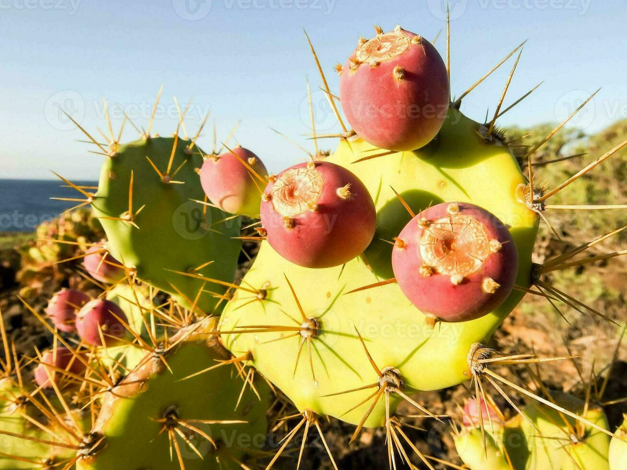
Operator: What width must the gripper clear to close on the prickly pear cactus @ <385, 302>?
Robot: About 112 millimetres
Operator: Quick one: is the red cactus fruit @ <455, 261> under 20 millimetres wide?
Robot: No
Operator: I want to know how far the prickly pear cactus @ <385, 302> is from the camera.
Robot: About 228 millimetres
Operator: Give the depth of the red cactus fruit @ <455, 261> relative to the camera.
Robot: About 162 millimetres
